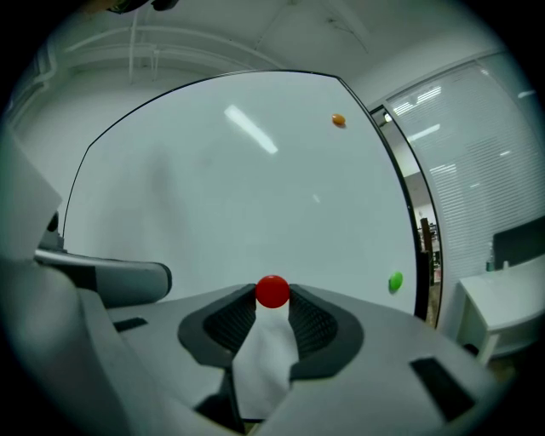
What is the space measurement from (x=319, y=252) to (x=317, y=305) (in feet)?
0.317

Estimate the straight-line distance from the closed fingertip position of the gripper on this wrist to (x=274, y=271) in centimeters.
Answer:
4.7

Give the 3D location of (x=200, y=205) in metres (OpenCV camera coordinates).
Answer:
(-0.103, -0.019, 0.166)

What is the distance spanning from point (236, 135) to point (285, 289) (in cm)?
23.5

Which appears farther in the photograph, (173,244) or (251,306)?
(173,244)

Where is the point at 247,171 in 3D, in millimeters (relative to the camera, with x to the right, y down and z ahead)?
(-38, -69, 178)

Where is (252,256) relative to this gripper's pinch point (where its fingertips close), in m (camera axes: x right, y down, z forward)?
(-0.019, -0.006, 0.048)

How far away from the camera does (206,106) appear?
213 mm

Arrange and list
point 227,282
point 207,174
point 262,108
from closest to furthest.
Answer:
point 227,282 → point 207,174 → point 262,108

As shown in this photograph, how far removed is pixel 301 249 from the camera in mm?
157

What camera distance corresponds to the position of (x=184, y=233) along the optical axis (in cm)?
15.8

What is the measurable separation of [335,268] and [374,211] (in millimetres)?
108

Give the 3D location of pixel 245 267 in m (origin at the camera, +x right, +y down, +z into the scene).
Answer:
(-0.034, 0.060, 0.151)

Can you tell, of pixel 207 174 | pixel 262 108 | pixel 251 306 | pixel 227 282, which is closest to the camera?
pixel 251 306

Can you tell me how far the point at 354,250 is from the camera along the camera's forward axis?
0.515 feet

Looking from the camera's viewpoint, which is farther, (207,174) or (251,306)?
(207,174)

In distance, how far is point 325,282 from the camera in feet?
0.487

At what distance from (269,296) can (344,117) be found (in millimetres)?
345

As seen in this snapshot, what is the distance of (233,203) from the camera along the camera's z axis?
168mm

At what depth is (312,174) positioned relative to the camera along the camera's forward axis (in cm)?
17.9

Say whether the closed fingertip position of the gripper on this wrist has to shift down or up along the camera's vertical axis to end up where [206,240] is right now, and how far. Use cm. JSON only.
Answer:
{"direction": "up", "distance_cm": 2.5}

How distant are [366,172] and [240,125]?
23.6 cm

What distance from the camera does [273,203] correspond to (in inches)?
6.64

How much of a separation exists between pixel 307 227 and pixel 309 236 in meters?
0.011

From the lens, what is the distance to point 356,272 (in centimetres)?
15.1

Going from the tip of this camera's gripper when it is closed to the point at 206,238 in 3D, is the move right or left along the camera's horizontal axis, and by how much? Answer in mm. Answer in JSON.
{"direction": "left", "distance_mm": 81}
